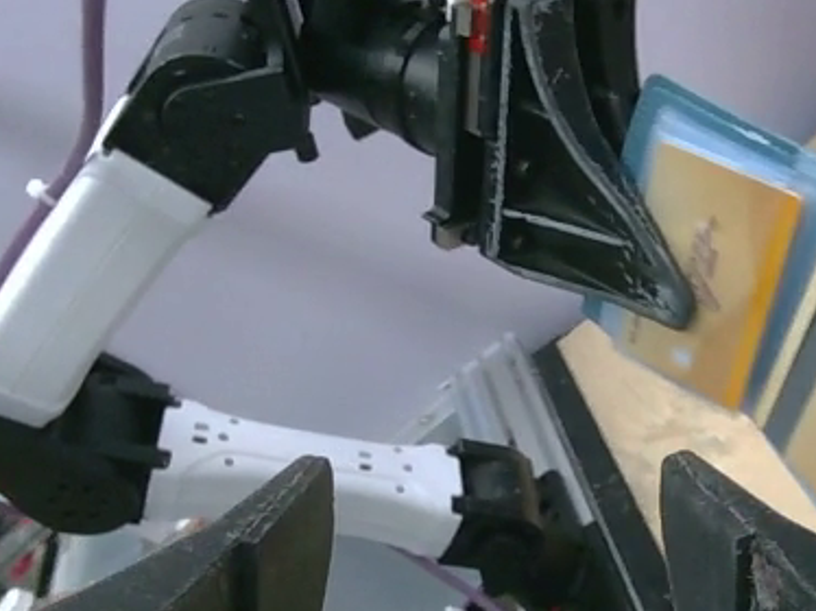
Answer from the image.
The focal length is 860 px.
TCP advance needed to reach the tan credit card at pixel [727, 221]: 0.13 metres
sideways alignment to the tan credit card at pixel [727, 221]: Right: 0.07 metres
